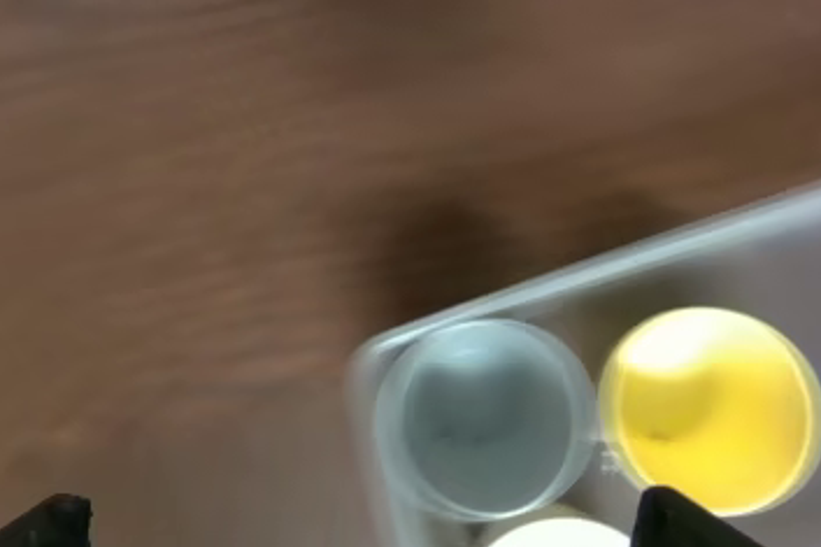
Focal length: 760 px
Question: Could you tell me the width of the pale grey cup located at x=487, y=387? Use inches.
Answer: 3.4 in

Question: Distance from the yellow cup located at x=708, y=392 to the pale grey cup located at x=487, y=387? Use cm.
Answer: 8.7 cm

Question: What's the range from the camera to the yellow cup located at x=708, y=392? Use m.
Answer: 0.301 m

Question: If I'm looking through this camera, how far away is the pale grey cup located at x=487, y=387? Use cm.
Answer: 31.0 cm

